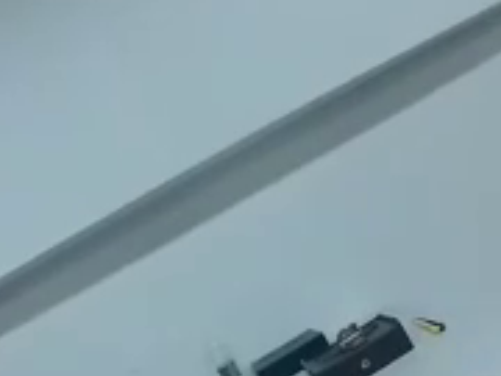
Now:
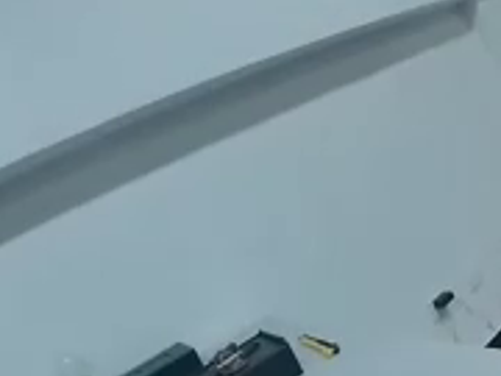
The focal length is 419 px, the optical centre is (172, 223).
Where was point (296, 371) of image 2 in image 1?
[407, 347]
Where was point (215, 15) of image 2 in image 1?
[321, 35]
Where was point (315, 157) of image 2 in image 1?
[427, 153]
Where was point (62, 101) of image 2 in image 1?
[198, 129]
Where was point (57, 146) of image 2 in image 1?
[197, 166]
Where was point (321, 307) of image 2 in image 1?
[441, 292]
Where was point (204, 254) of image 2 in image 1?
[329, 250]
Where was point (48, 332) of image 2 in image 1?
[198, 322]
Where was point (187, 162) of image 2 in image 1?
[309, 169]
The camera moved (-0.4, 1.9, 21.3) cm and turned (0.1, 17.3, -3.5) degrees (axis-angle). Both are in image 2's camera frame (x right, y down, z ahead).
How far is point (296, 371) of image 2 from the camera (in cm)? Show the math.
Match in image 1: (407, 347)
Lens distortion: too large to triangulate
Depth by eye ≈ 77.5 cm
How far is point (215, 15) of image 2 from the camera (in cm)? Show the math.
Match in image 1: (321, 35)
Lens distortion: too large to triangulate
Depth by eye ≈ 124.4 cm
